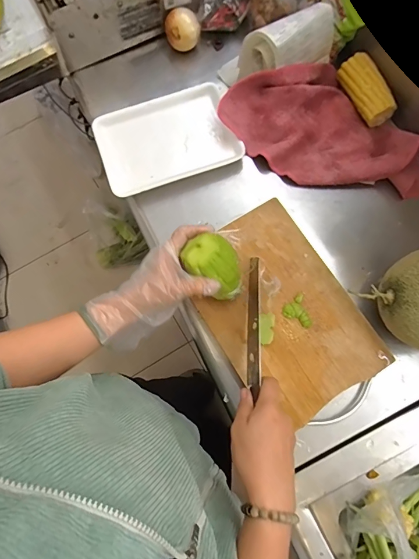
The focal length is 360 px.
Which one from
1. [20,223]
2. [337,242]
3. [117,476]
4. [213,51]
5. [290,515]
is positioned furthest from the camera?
[20,223]

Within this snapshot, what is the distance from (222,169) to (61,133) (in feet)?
3.801

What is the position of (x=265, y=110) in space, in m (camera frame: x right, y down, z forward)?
(0.090, -0.270, 0.572)

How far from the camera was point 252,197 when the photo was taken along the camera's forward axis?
1.903 ft

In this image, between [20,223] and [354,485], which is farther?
[20,223]

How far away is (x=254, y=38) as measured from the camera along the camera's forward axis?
1.835 ft

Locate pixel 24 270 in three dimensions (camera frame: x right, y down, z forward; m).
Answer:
(-0.729, -0.036, 1.415)

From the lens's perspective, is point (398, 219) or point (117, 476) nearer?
point (117, 476)

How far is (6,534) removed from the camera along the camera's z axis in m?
0.172

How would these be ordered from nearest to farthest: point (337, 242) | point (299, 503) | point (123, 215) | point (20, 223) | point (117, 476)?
point (117, 476), point (299, 503), point (337, 242), point (123, 215), point (20, 223)

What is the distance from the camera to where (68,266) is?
1.452m

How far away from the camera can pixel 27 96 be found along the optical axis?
1.482 metres

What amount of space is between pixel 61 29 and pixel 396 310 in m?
0.646

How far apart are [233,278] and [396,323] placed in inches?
8.53

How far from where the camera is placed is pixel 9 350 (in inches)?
15.18

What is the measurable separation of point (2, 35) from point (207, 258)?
0.537 m

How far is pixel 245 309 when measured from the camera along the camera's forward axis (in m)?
0.518

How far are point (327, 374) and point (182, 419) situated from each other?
21.2cm

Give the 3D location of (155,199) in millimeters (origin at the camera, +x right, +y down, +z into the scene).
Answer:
(-88, -129, 578)

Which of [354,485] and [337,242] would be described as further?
[337,242]

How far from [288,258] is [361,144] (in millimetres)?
227

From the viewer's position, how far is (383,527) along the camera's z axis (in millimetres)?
400

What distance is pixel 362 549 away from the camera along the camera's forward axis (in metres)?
0.489
